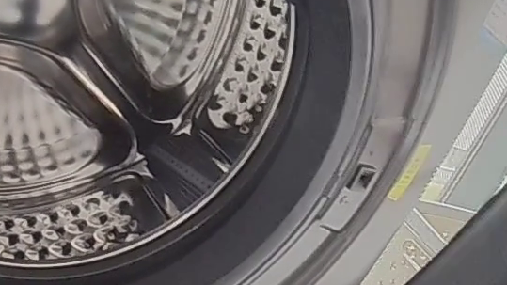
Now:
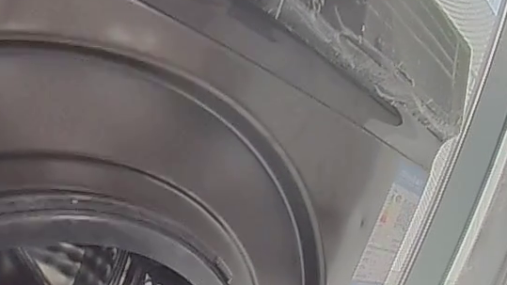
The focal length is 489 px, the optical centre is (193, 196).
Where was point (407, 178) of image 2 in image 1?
out of view
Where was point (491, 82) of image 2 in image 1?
out of view
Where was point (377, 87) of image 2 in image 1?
out of view
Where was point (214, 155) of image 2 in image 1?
out of view
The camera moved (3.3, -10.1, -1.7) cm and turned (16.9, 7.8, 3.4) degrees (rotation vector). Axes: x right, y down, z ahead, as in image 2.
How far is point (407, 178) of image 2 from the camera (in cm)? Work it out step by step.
In image 1: out of view, so can't triangulate
Depth by eye ≈ 38.3 cm
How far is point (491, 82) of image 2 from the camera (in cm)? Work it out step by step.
In image 1: out of view, so can't triangulate
Depth by eye ≈ 184.9 cm
